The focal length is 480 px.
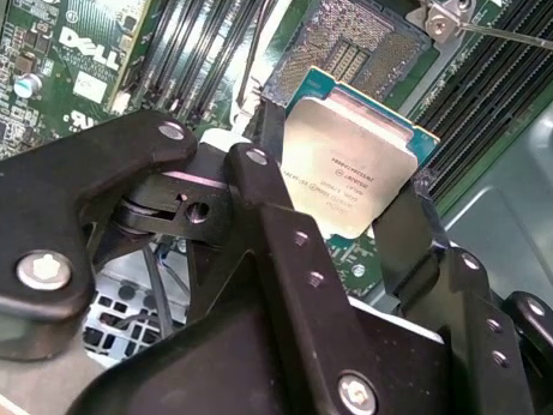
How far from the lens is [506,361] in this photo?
84 mm

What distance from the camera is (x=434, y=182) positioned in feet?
0.775

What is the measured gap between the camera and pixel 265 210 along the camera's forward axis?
0.286ft

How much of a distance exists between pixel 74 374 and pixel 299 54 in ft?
0.550

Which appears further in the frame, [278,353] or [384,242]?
[384,242]

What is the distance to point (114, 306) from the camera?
0.307 m

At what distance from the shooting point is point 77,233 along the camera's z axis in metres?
0.070

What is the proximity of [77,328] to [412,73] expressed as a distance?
0.590 ft

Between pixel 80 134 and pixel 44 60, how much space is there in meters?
0.152

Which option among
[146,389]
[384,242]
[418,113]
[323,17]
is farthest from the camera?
[418,113]

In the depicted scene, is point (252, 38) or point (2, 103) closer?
point (252, 38)

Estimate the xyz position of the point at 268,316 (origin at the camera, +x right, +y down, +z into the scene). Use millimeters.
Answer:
(-1, 17, 74)

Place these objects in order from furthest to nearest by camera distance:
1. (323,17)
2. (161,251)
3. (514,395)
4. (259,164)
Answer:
(161,251), (323,17), (259,164), (514,395)

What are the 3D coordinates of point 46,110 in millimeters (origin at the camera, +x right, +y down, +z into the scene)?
(-109, -46, 229)

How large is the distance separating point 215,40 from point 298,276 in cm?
15.3

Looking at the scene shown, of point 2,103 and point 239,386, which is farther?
point 2,103

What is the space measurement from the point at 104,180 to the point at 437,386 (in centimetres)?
6.7

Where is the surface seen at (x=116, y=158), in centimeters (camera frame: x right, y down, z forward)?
(-2.9, -0.9, 8.8)

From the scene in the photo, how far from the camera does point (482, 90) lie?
0.672ft

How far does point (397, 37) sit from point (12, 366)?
0.598 ft

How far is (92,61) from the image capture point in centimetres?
21.3

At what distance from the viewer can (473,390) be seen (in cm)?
7.5

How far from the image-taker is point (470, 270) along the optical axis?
4.51 inches
